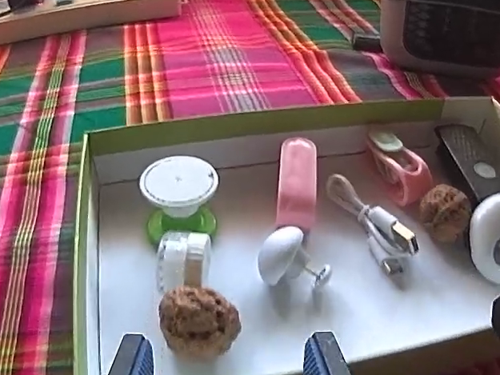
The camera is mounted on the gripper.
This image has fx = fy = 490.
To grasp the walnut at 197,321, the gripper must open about 2.9 cm.
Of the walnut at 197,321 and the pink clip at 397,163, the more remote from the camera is the pink clip.
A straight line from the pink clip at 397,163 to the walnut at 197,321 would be 13.5 cm long.
